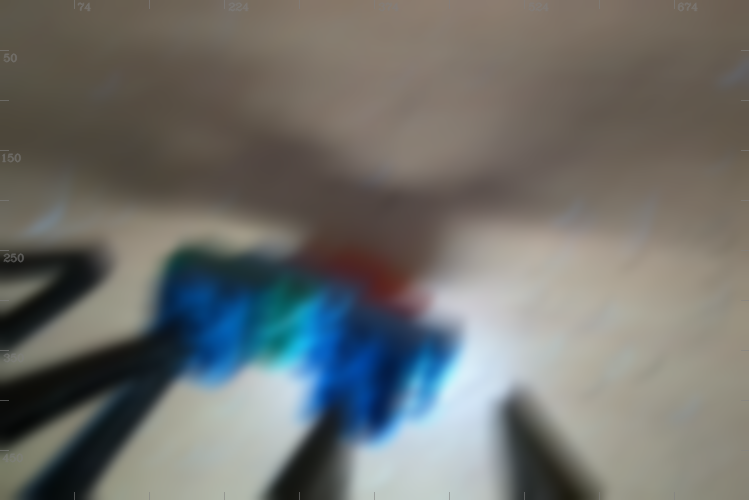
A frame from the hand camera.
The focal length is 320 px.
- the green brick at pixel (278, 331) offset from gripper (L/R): 2.1 in to the left
